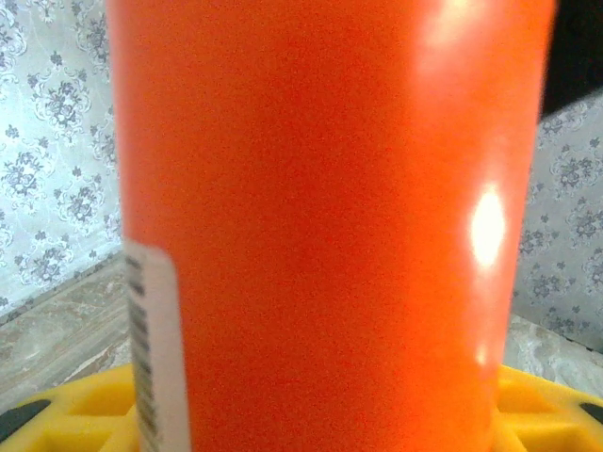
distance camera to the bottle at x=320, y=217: 44 millimetres
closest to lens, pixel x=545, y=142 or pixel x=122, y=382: pixel x=122, y=382
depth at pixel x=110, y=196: 508 millimetres
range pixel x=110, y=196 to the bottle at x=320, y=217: 540 millimetres
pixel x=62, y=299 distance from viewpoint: 465 millimetres
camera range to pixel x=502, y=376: 71 millimetres
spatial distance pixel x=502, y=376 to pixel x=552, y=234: 629 millimetres
